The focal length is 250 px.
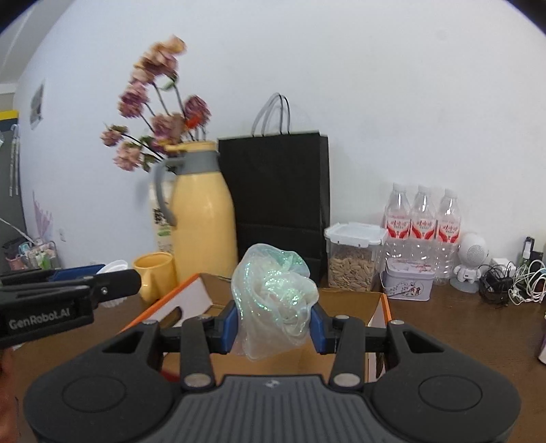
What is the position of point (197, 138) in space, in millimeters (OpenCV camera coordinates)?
(-171, -242, 517)

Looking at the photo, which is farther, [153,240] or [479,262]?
[153,240]

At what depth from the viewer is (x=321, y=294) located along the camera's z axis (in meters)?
0.399

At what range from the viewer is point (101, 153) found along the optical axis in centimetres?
87.2

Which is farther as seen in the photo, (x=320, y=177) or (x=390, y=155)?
(x=390, y=155)

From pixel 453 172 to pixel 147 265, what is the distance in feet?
2.467

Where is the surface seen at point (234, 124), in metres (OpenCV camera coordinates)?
(-0.107, -0.331, 0.632)

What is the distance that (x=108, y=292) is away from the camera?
110 millimetres

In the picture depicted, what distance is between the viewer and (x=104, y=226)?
99.0 centimetres

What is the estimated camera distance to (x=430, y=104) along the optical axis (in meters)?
0.442

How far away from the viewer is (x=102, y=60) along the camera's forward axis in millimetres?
734

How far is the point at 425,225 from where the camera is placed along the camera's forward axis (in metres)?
0.492

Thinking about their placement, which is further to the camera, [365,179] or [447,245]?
[365,179]

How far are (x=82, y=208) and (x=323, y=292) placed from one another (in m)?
1.279

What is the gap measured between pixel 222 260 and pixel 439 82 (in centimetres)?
65.5

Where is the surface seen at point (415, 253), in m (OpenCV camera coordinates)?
(0.324, 0.017, 0.513)

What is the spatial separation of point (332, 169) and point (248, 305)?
525mm

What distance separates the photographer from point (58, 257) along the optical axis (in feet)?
4.396

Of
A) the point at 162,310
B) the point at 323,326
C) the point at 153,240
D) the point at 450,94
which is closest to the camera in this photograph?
the point at 323,326

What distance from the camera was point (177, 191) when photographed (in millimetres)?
457

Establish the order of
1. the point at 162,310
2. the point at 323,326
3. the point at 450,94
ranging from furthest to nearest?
the point at 450,94 > the point at 162,310 > the point at 323,326

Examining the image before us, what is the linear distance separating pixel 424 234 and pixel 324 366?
1.220ft

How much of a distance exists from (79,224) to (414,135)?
1517 millimetres
